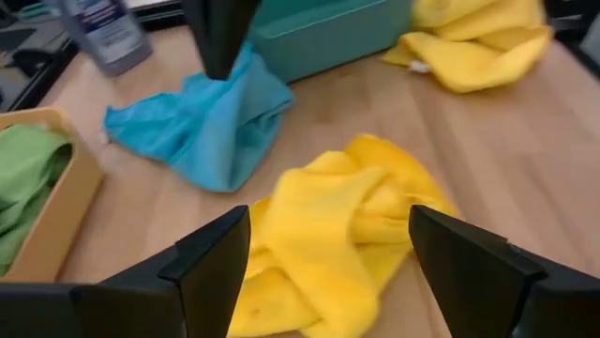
> Which way should the camera pan to push the green towel at (34,148) out of the frame as quickly as possible: left or right? Answer in JSON.
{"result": "right"}
> Which half of a mirrored copy of this photo contains the part of the green towel at (34,148), left or right? Answer in JSON.
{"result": "right"}
